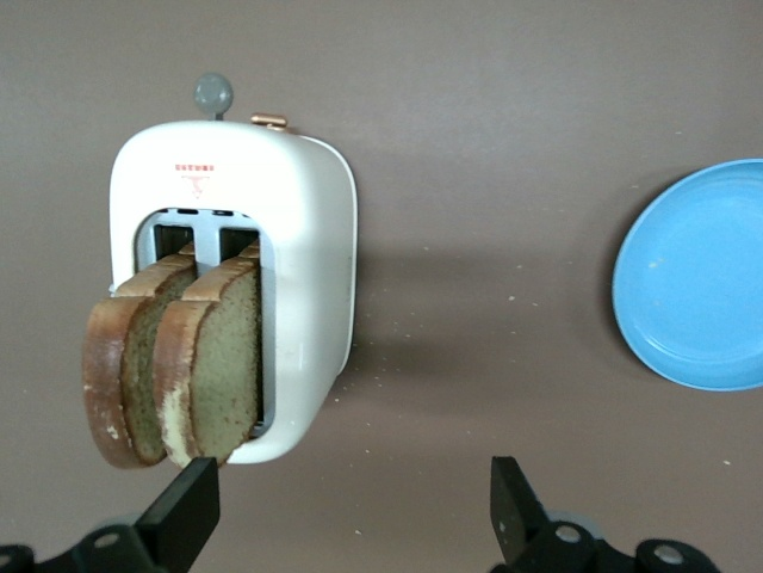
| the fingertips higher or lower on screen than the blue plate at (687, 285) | lower |
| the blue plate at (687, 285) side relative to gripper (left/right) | right |
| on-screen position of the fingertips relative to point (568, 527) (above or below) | above |
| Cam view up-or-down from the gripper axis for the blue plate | up |
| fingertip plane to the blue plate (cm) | 24.6 |
